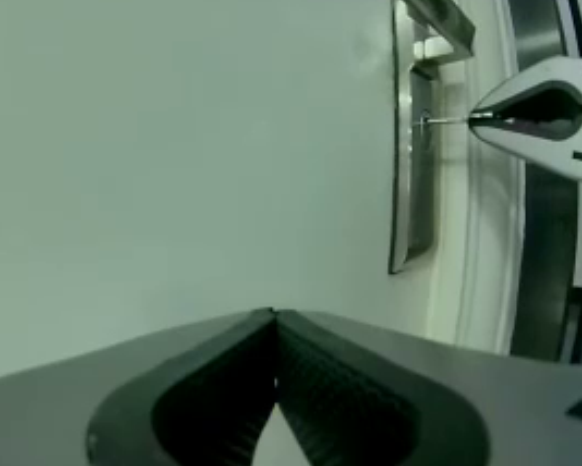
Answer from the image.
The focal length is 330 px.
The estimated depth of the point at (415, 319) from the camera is 332 millimeters.
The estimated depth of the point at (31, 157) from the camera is 115 millimeters.
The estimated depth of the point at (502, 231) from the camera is 356 millimeters.
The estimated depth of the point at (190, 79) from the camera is 153 millimeters.
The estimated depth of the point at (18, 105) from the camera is 106 millimeters.
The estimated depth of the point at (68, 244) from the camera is 132 millimeters.
